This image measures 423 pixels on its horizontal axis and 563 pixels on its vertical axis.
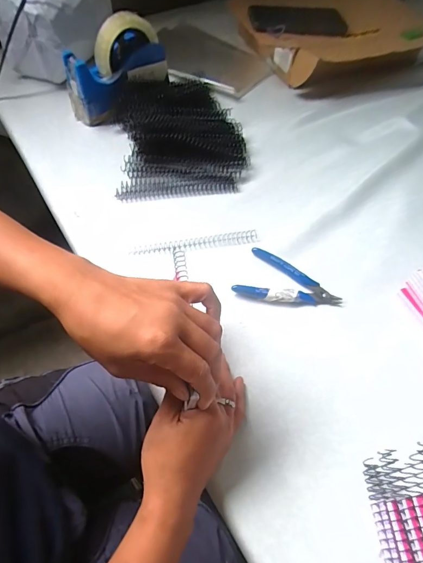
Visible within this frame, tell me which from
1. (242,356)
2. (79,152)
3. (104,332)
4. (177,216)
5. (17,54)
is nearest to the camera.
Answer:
(104,332)

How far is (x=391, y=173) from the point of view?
0.541 meters

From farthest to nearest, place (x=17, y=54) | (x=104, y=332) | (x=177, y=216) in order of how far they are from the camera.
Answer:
(x=17, y=54) → (x=177, y=216) → (x=104, y=332)

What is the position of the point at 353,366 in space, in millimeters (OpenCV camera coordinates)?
(152, 92, 372)

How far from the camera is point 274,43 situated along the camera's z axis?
627 mm

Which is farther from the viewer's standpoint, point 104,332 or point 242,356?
point 242,356

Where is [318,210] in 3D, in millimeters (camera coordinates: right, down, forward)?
(150, -97, 498)

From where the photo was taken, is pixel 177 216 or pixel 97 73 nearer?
pixel 177 216

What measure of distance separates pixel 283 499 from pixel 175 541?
10.1 cm

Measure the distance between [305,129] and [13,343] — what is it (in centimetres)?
116.4

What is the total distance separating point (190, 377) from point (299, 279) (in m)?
0.228

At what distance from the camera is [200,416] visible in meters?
0.272

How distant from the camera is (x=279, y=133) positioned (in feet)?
1.914

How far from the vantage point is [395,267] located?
442 mm

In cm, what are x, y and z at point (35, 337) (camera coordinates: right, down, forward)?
(-62.9, 20.6, 123.7)

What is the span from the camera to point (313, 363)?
1.217ft

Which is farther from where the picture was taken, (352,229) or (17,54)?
(17,54)

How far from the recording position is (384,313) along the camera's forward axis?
0.406 meters

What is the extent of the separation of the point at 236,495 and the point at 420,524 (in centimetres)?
13.9

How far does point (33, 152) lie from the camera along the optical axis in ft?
1.776

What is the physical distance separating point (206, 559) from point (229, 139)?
0.547 meters

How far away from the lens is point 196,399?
0.856 feet

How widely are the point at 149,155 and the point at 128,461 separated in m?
0.417
